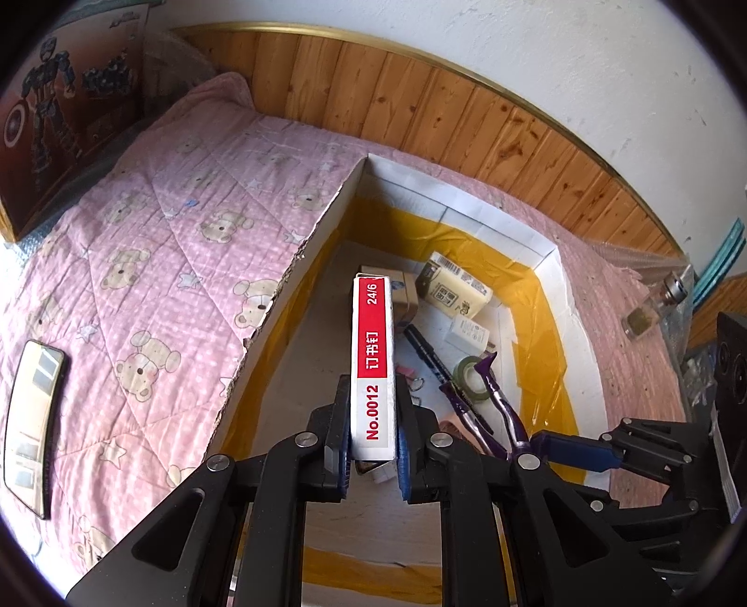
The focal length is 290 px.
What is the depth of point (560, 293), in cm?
23.6
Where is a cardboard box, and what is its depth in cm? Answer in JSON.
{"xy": [372, 353], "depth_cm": 9.6}
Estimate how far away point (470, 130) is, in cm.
48.8
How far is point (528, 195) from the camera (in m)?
0.58
